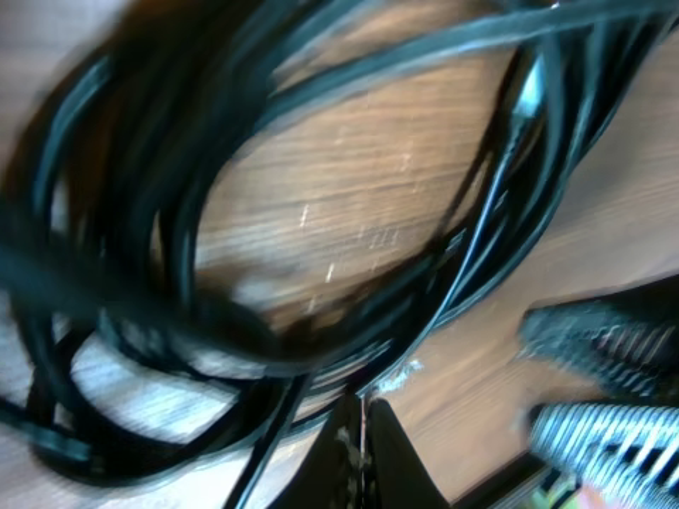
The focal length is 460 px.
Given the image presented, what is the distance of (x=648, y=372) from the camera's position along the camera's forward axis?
157 mm

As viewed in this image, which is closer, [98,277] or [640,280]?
[98,277]

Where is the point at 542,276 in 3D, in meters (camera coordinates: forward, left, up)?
(0.204, -0.093, -0.010)

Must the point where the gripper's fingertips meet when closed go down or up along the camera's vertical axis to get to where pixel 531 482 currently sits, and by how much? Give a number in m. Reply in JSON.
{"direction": "down", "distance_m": 0.167}

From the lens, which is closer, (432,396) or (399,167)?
(399,167)

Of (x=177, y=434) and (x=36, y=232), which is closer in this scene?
(x=36, y=232)

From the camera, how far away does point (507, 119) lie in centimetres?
13.0

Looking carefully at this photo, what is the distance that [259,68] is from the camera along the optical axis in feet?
0.28

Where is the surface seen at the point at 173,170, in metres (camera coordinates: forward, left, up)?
(0.086, 0.030, 0.015)

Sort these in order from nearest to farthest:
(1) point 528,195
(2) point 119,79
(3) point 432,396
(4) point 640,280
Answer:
1. (2) point 119,79
2. (1) point 528,195
3. (3) point 432,396
4. (4) point 640,280

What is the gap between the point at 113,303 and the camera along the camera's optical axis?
9.3 cm

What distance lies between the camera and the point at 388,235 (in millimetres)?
132

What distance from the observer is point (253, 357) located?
123 mm

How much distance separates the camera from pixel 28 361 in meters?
0.10

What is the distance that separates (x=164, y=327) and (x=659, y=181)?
232 millimetres

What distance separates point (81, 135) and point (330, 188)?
0.05 meters

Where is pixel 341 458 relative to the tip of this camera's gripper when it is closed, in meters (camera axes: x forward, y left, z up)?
(-0.028, 0.005, 0.004)

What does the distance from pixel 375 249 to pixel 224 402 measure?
62 millimetres

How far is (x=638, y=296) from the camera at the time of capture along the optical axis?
5.78 inches

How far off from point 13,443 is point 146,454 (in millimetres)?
31

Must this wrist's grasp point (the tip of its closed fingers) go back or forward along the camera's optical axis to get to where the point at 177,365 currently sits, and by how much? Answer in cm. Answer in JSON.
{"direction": "forward", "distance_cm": 1.9}

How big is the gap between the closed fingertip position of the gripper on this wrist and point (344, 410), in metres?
0.01

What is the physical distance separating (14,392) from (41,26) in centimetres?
7.3

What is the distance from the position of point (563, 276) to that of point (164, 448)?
185 millimetres

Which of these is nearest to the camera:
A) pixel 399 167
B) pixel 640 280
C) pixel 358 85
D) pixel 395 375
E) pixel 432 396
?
pixel 358 85

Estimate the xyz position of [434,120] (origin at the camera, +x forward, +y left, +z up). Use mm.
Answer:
(116, -25, 34)

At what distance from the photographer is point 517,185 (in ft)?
0.46
